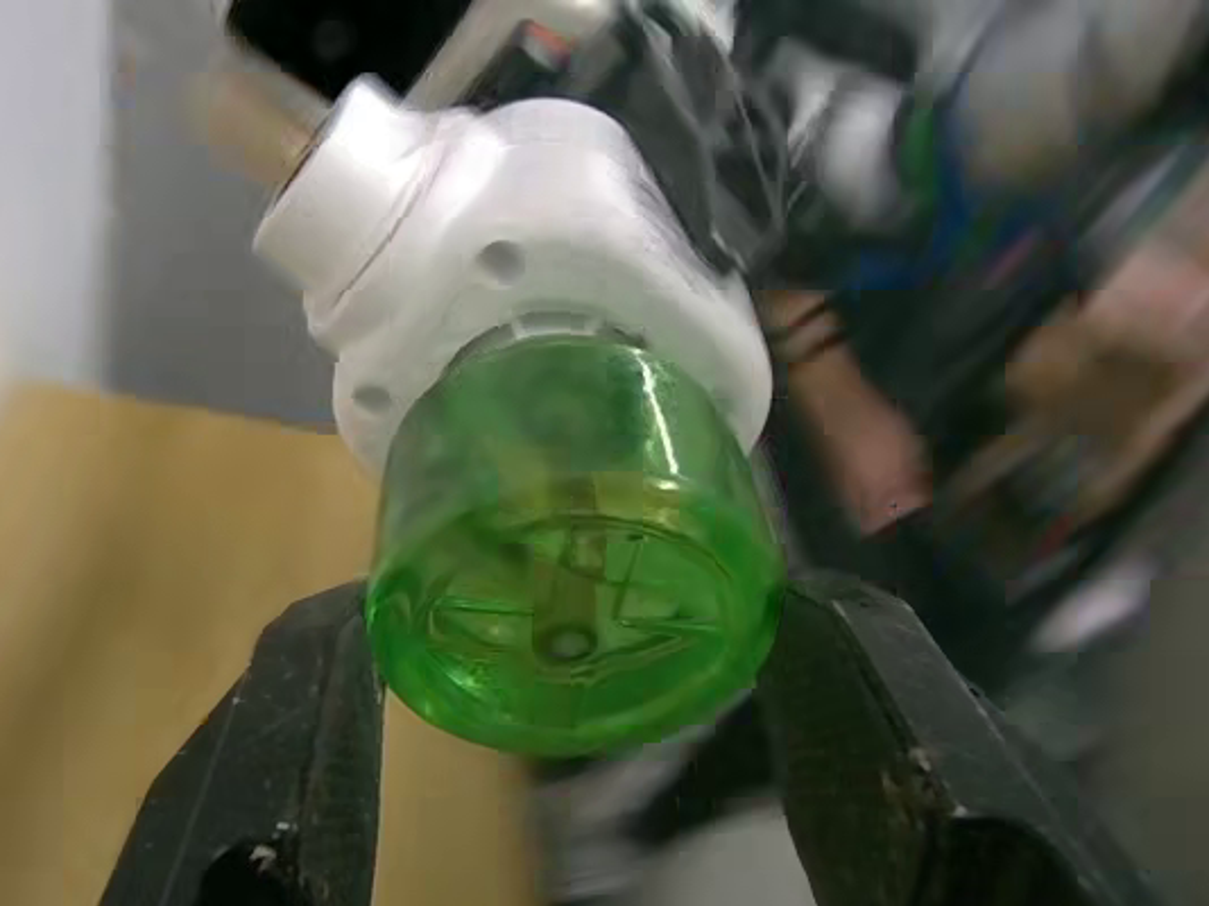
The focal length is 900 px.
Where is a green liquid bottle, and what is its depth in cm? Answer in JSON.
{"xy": [580, 571], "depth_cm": 8.9}
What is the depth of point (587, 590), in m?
0.090
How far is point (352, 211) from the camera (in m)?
0.108
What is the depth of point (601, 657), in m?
0.096
